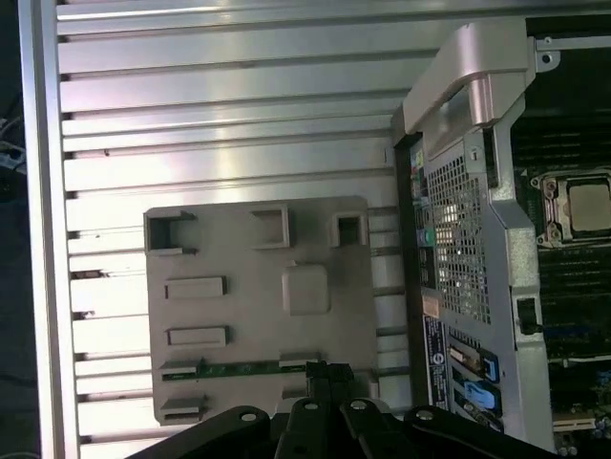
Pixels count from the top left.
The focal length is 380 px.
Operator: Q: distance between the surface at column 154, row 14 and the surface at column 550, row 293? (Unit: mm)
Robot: 476
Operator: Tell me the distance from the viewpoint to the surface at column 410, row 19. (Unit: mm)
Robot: 382
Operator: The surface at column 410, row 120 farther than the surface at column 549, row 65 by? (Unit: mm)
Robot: 93
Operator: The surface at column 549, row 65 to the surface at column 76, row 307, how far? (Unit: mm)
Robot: 428
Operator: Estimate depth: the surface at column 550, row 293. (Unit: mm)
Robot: 357
